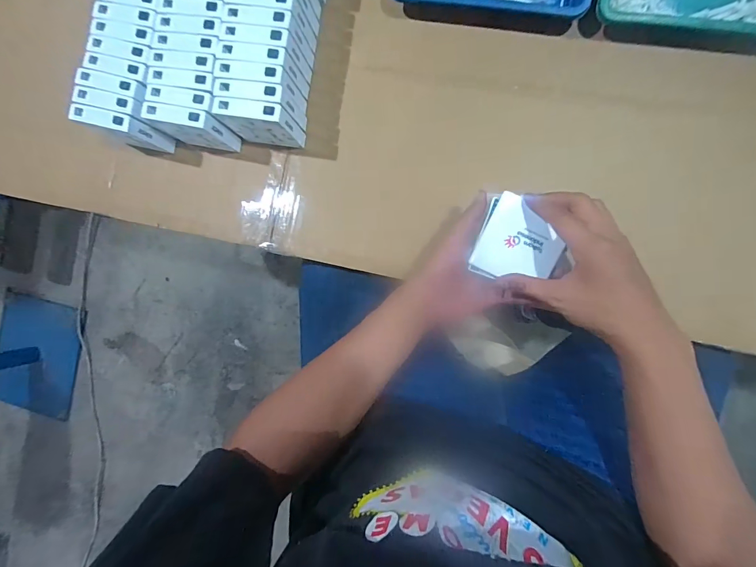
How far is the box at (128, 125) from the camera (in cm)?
49.8
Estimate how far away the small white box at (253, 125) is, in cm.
46.9
